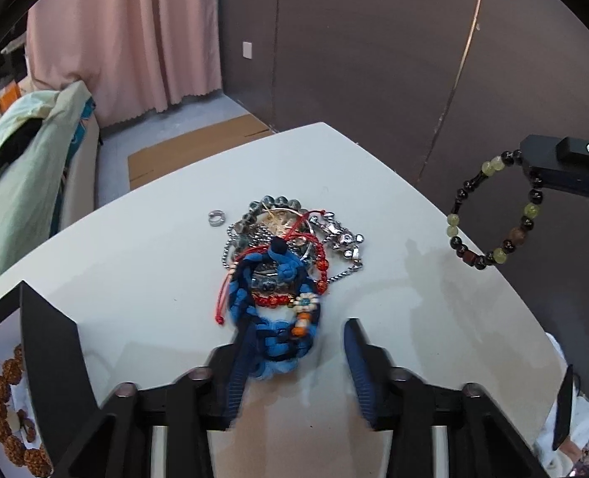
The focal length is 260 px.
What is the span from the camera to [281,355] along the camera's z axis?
4.39 inches

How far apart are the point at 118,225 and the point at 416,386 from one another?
0.755 feet

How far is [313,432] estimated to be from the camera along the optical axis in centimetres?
10.3

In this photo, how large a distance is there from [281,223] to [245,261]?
1.75 inches

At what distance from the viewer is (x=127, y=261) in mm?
161

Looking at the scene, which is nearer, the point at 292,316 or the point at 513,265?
the point at 292,316

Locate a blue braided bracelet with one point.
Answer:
(273, 336)

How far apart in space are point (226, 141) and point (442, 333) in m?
1.146

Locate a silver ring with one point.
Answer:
(215, 218)

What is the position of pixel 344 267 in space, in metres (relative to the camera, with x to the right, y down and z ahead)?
(0.033, 0.018, 0.166)

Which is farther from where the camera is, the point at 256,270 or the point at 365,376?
the point at 256,270

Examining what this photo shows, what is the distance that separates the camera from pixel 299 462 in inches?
3.62

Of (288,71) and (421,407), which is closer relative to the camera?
(421,407)

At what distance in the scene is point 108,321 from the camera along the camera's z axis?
0.433 feet

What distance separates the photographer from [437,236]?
0.601 ft

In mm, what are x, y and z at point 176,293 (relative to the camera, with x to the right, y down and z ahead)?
(-75, 34, 149)

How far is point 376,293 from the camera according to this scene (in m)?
0.154

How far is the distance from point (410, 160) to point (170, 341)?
0.647m

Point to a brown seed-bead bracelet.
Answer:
[7, 418]

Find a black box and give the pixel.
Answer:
(24, 386)

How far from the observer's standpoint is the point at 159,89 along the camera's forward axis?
1.145 metres
